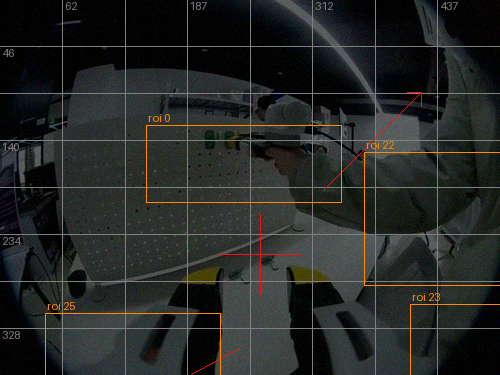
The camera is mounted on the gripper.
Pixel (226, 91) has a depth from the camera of 259 centimeters.
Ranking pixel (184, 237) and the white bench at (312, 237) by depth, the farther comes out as the white bench at (312, 237).
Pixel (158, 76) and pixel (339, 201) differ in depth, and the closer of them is pixel (339, 201).
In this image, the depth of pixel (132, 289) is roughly 25 centimeters.
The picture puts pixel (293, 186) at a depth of 27 centimeters.
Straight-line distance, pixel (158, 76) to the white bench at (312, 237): 311 centimeters.
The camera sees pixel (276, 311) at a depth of 26 centimeters.
